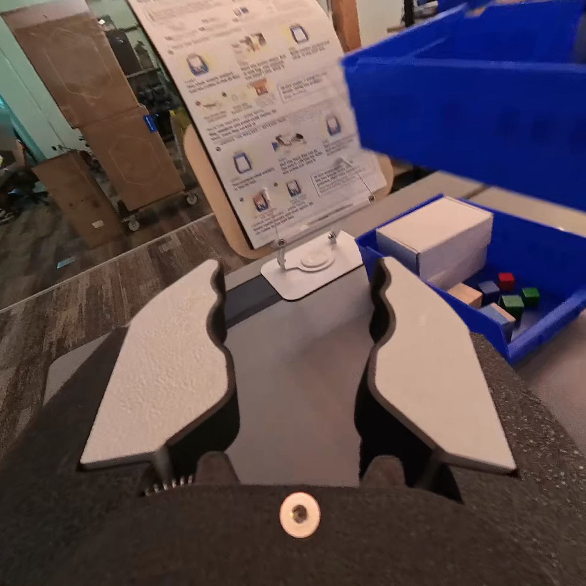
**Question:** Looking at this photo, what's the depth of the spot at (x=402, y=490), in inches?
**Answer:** About 2.1 in

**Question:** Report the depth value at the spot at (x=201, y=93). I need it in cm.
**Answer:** About 48.8 cm

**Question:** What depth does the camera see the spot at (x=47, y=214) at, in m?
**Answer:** About 4.506 m

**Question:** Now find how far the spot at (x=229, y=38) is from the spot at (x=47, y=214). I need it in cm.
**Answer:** About 513.8 cm

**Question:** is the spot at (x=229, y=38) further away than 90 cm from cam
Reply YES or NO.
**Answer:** NO

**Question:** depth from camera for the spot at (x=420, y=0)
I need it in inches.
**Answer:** About 97.5 in

